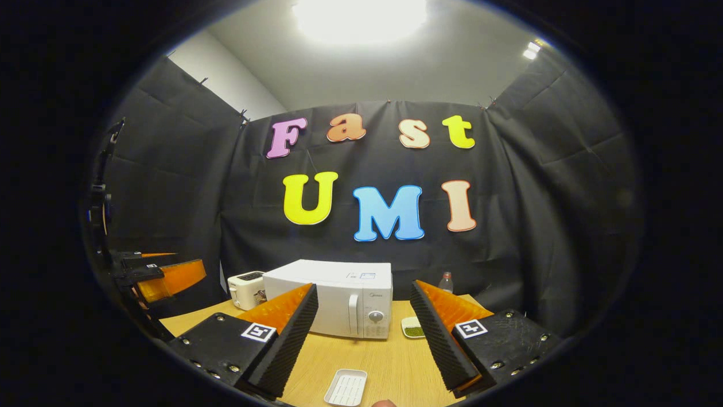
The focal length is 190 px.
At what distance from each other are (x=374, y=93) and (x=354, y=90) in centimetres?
26.1

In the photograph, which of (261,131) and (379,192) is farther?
(261,131)

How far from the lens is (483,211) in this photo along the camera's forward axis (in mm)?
784

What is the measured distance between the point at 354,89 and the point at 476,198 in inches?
82.10

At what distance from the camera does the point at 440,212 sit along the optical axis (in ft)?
2.720

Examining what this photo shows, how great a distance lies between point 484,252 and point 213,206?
160.6cm

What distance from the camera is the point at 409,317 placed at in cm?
55.8

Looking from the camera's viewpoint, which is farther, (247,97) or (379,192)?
(247,97)

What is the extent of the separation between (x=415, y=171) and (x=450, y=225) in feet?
1.161

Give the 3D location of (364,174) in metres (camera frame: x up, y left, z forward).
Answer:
(0.169, -0.013, 0.923)

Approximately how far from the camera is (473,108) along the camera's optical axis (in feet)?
3.075

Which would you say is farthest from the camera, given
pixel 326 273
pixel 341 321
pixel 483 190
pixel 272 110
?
pixel 272 110

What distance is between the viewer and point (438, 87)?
5.518 ft

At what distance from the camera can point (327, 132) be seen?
3.335ft

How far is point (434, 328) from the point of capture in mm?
79

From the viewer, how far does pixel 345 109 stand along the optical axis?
1.046 metres

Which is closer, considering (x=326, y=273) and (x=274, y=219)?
(x=326, y=273)

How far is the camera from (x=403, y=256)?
80.7cm

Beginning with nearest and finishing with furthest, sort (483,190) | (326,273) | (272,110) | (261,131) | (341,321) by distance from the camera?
(341,321) < (326,273) < (483,190) < (261,131) < (272,110)

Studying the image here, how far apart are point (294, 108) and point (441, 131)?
2276mm

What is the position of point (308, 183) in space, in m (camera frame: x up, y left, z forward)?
(0.123, 0.280, 0.947)

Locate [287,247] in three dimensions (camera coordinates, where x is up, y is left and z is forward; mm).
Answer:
(-262, 391, 882)

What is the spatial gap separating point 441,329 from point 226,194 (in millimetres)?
1354
